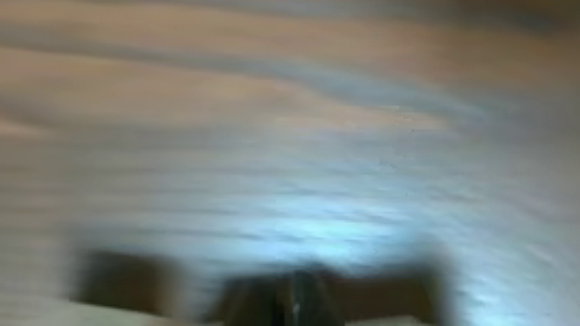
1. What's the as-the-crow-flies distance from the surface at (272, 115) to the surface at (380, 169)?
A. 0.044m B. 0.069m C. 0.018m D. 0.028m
D. 0.028m
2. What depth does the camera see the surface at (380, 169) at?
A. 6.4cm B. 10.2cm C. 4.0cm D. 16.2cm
D. 16.2cm
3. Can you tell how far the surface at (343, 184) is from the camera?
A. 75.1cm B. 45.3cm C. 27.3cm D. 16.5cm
D. 16.5cm
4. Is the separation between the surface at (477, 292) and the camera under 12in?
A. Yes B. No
A. Yes
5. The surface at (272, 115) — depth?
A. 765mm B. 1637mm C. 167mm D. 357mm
C. 167mm
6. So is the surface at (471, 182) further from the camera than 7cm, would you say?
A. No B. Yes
B. Yes
